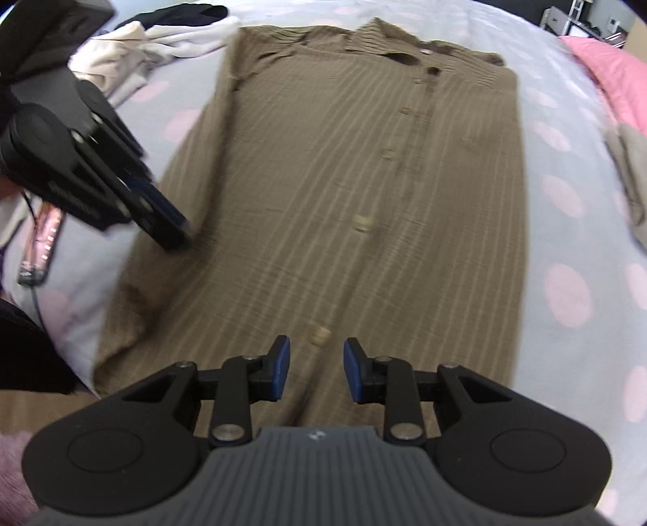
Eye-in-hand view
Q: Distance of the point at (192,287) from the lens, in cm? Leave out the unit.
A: 24.1
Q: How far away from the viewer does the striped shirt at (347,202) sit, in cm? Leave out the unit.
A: 28.2
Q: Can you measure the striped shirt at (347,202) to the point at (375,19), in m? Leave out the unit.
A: 0.519
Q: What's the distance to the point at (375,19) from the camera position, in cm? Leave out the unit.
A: 46.9
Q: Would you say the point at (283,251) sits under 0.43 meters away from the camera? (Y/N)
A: Y
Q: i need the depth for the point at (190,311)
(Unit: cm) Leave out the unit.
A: 23.2
